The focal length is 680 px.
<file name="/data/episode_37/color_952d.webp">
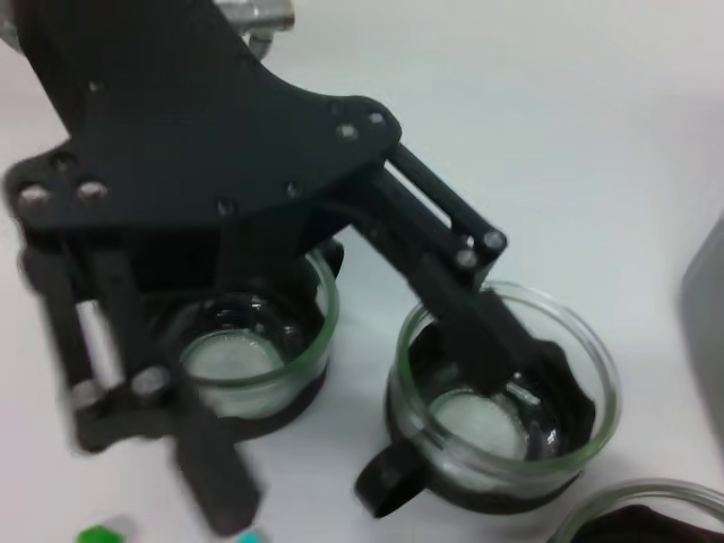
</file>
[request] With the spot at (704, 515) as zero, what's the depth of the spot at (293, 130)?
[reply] -84 millimetres
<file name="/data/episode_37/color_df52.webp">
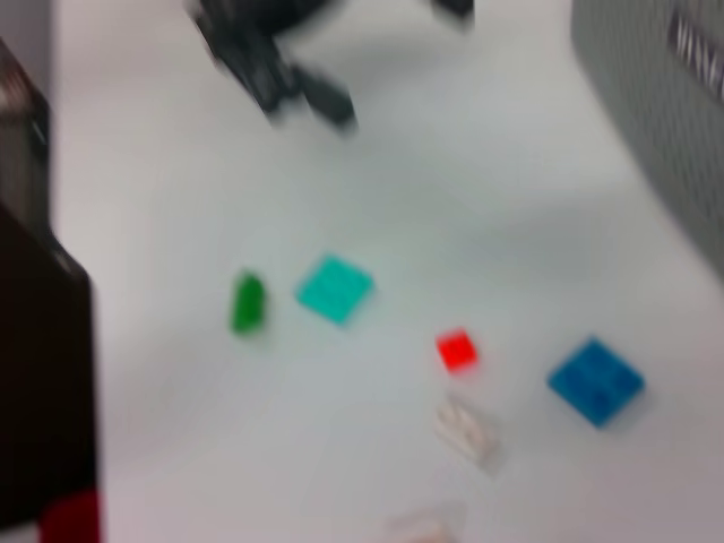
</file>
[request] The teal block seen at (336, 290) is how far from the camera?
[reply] 359 millimetres
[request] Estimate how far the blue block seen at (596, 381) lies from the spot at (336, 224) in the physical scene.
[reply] 163 millimetres
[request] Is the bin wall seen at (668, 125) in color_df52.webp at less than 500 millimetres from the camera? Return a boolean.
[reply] true
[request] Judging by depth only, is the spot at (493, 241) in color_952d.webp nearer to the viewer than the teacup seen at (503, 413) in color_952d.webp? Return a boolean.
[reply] true
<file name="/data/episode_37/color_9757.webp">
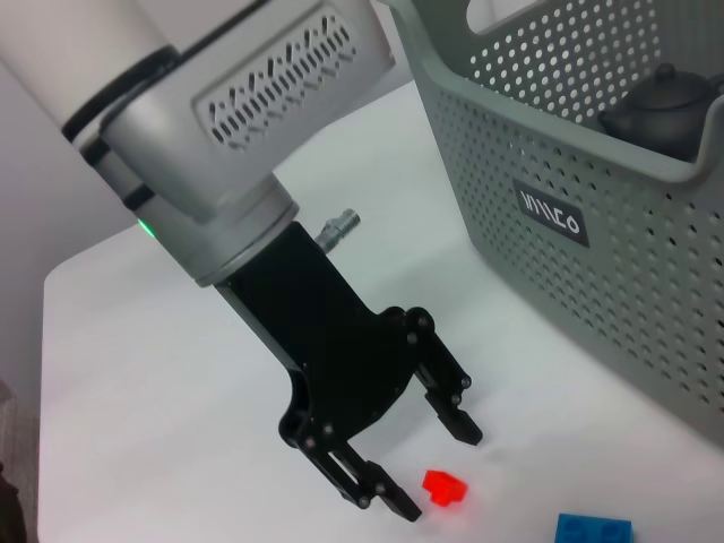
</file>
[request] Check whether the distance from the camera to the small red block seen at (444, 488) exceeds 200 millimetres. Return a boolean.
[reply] true
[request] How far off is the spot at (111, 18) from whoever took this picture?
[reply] 243 millimetres
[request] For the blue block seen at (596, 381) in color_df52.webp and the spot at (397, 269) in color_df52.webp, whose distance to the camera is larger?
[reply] the spot at (397, 269) in color_df52.webp
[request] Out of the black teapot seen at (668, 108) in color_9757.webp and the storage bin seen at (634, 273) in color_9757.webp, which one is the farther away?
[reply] the black teapot
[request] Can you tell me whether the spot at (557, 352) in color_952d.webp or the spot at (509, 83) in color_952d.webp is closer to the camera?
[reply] the spot at (557, 352) in color_952d.webp
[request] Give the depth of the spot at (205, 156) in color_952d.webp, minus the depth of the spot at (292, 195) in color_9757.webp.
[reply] -518 millimetres
